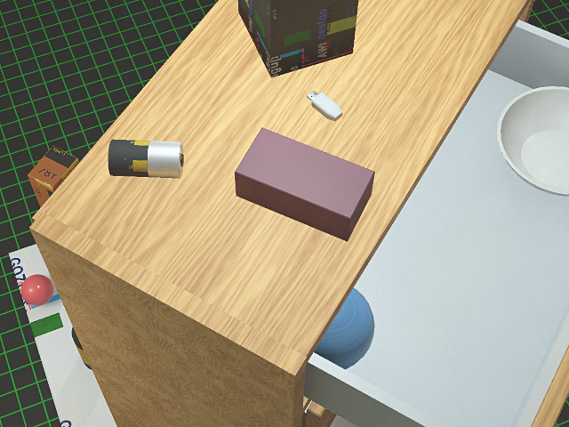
Ranking the ball located at (37,290) and the surface at (19,131) by depth, the farther comes out as the surface at (19,131).
The vector from the ball located at (37,290) to the block located at (304,183) has a length of 61.6 cm.
The straight-line distance between the surface at (553,392) and the plug located at (324,106) is 26.0 cm.
Taking depth into account, the surface at (385,178) and the battery located at (146,158) are 17.1 cm apart.
The block located at (304,183) has a depth from the camera of 63.2 cm.
distance from the surface at (19,131) to the surface at (206,76) is roughly 160.3 cm
The battery located at (146,158) sits 65.1 cm from the camera.
The distance of the surface at (180,357) from the surface at (290,232) is about 13.2 cm.
